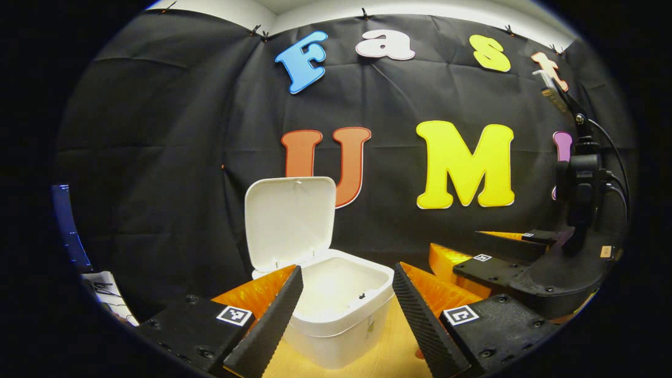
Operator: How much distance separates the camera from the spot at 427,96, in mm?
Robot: 518 mm
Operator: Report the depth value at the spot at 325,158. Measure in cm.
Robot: 62.2 cm
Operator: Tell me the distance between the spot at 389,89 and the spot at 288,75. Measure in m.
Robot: 0.427 m
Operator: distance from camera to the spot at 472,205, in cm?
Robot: 49.1 cm
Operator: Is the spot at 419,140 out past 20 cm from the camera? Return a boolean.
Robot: true
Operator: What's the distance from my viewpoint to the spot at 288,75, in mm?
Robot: 674 mm
